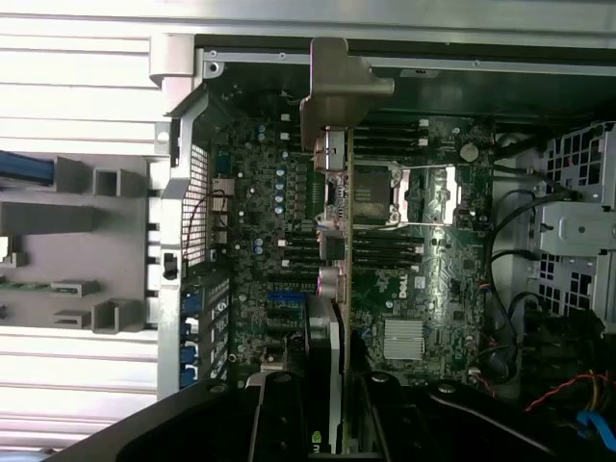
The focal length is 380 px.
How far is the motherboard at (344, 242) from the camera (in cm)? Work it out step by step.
Actual size: about 29.5 cm
Endpoints: (215, 246), (482, 239)
Size in the image = sqrt((482 - 215)^2 + (246 - 239)^2) = 267 px
Distance = focal length * actual size / size in the image = 380 * 29.5 / 267 = 42.0 cm
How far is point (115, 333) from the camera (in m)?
0.41
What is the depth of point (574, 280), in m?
0.37
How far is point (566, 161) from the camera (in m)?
0.39
